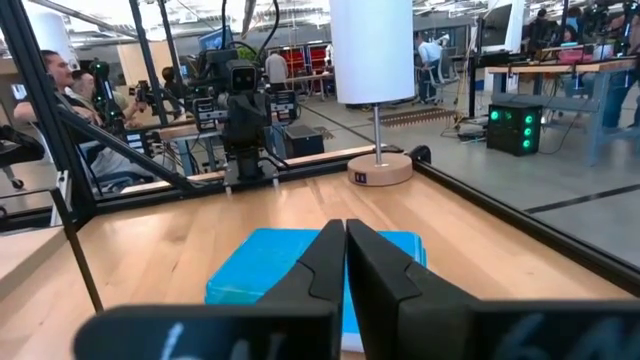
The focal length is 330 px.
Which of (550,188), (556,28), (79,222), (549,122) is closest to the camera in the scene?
(79,222)

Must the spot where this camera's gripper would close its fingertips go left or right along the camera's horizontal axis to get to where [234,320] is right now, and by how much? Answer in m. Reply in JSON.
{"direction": "left", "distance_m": 0.019}

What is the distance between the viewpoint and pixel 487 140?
3420 millimetres

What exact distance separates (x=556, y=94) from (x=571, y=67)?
28.44 inches

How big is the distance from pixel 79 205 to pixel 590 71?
325.5cm

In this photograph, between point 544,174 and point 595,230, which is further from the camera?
point 544,174

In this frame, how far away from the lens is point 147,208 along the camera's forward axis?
2.315 feet

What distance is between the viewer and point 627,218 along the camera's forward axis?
1869mm

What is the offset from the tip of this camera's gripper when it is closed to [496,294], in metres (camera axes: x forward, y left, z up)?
(0.225, -0.176, -0.102)

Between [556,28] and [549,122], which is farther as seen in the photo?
[549,122]

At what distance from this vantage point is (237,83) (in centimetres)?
58.5

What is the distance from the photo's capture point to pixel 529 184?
8.081ft

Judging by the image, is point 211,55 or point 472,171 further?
point 472,171

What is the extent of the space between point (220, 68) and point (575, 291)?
62.0cm

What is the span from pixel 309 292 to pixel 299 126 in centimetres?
268.1

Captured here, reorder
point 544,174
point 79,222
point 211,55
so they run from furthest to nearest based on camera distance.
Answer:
point 544,174, point 79,222, point 211,55

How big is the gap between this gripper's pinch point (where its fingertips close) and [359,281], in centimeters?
2.4

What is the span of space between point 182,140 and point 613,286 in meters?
1.864

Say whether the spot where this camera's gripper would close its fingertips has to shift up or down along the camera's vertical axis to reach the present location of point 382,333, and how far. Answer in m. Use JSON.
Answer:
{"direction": "down", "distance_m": 0.017}

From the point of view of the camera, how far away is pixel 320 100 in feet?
17.119

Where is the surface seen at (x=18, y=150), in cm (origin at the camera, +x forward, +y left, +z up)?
(80.9, 75.8, 7.2)

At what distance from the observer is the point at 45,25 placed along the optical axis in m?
3.578

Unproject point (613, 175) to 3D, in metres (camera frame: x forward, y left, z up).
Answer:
(2.423, -2.247, 0.027)

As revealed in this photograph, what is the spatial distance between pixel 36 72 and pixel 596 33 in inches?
146.93

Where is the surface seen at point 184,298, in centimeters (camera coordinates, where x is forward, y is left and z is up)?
(38.9, 16.2, -14.5)

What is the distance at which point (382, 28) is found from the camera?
567mm

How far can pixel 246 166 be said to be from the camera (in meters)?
0.747
